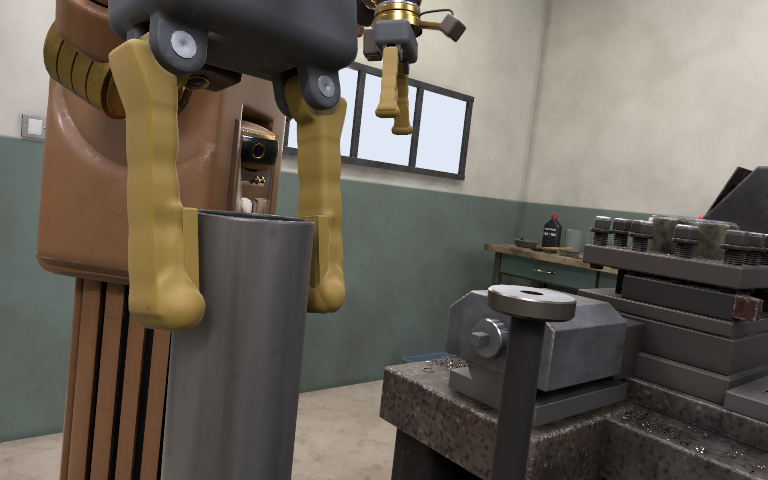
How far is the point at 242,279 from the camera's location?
0.621 feet

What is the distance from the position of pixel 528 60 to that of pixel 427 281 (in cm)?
173.3

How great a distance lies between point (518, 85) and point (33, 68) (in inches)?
114.33

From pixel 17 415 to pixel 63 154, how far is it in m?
1.976

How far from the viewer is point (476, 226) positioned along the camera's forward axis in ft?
12.359

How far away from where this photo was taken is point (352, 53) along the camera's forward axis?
0.228 metres

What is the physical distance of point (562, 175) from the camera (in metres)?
3.795

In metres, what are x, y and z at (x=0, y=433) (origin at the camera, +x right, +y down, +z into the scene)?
(-1.508, 0.761, 2.168)

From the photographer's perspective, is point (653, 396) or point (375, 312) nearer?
point (653, 396)

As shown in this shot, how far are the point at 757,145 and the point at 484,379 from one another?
10.208ft

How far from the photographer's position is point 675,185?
321.5 centimetres

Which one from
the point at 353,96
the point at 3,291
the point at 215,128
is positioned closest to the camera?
the point at 215,128

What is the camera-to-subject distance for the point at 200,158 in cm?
71.3

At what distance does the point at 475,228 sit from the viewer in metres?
3.763

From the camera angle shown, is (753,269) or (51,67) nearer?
(753,269)

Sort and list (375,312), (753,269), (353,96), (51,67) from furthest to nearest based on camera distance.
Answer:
1. (375,312)
2. (353,96)
3. (51,67)
4. (753,269)

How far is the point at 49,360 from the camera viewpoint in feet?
7.358

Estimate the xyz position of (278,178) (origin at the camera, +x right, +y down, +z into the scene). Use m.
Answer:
(-0.193, -0.113, 1.010)

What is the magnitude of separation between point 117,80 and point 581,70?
3953mm

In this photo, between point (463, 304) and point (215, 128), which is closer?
point (463, 304)

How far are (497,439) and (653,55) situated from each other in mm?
3604

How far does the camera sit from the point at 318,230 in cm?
22.6

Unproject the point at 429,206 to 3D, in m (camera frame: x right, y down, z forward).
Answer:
(0.286, -0.211, 3.465)
